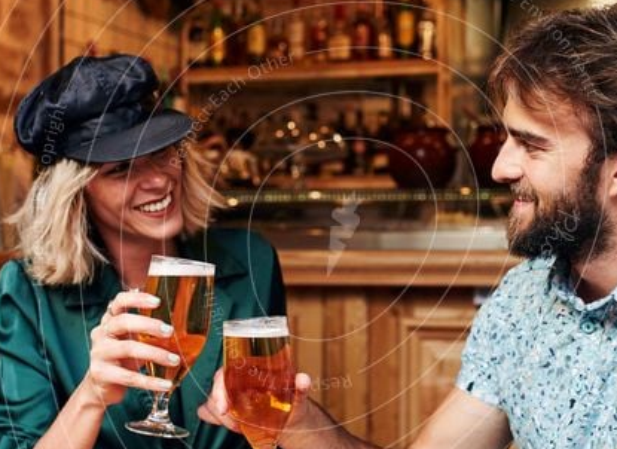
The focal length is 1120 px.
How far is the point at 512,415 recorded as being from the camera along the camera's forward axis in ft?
4.80

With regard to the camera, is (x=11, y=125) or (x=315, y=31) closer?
(x=11, y=125)

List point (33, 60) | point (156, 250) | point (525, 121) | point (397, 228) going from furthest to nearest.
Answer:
point (33, 60), point (397, 228), point (156, 250), point (525, 121)

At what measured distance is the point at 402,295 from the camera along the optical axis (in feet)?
8.94

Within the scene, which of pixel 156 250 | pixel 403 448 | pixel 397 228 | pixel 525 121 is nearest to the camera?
pixel 525 121

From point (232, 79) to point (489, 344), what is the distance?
3.14 m

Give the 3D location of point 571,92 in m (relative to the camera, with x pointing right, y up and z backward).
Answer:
(0.32, 0.16, -1.38)

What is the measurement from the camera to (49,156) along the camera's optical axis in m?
1.75

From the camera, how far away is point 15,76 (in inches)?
157

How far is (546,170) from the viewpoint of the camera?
4.60 feet

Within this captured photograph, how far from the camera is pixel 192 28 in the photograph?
4.96 m

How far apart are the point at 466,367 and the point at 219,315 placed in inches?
19.1

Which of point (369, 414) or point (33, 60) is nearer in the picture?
point (369, 414)

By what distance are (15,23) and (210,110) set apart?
0.89 metres

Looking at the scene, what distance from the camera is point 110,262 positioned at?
1.78 meters

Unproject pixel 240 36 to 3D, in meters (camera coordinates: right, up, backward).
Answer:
(-0.28, 0.77, -4.63)

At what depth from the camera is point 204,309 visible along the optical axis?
4.34 ft

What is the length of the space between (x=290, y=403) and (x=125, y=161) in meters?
0.66

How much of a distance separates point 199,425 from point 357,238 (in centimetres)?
146

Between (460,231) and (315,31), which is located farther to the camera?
(315,31)

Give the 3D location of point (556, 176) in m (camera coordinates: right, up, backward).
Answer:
(0.31, 0.06, -1.40)

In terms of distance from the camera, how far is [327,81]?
460 centimetres

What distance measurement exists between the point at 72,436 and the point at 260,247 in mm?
560
